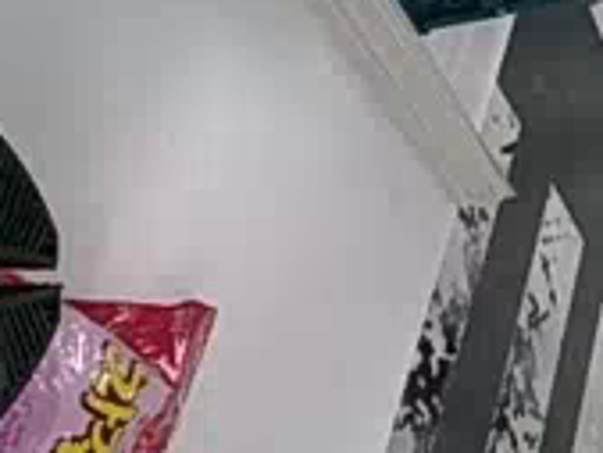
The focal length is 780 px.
In this image, the depth of the surface at (558, 372) is roughly 281 cm.
Of the surface at (551, 429) and the surface at (262, 187), the one nearer the lens is the surface at (262, 187).
The surface at (301, 183) has a depth from the camera of 46 cm.
From the look of it, the surface at (130, 194) is 36 cm from the camera.
The estimated depth of the surface at (265, 247) from the camera is 43 cm.
The z-distance from the camera to the surface at (340, 262) is 49 cm.
The distance of the surface at (551, 429) from the surface at (265, 247) is about 259 cm.
